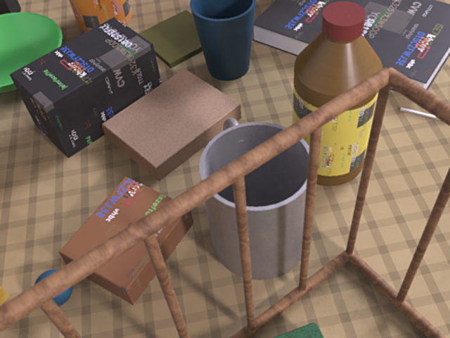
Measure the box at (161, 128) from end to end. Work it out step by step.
True span ≈ 11.2 cm
Edges: (128, 154), (214, 88)
Apparent span = sqrt((214 - 128)^2 + (154 - 88)^2) = 108 px
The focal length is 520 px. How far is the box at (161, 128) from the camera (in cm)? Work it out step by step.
Distance = focal length * true span / apparent span = 520 * 11.2 / 108 = 53.9 cm
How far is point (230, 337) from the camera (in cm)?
37.7
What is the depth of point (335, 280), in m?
0.408
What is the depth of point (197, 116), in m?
0.506
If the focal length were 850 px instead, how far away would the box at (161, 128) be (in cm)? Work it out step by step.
Distance = focal length * true span / apparent span = 850 * 11.2 / 108 = 88.1 cm
